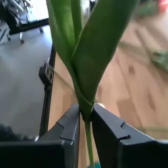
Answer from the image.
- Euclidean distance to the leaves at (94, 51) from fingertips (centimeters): 4.7
